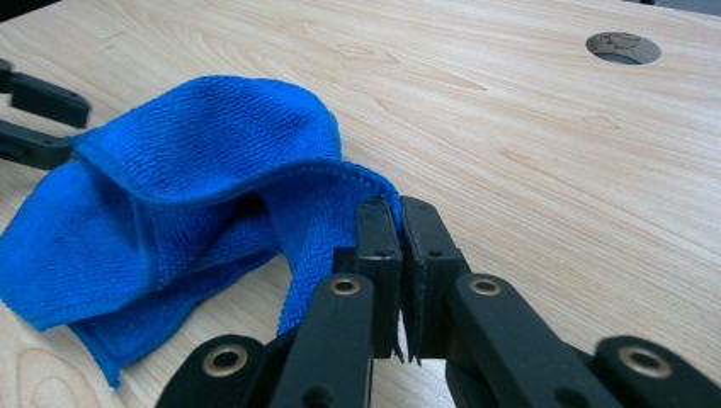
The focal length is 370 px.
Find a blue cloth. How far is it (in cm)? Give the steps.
Location: (208, 184)
Opposite edges: (79, 336), (316, 99)
Size in pixels = √((316 - 79)² + (336 - 99)²) = 335 px
Actual size ≈ 14.5 cm
Distance = focal length · actual size / size in pixels = 370 · 14.5 / 335 = 16.0 cm
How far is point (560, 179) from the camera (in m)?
0.199
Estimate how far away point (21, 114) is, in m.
0.280
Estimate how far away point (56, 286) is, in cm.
15.2
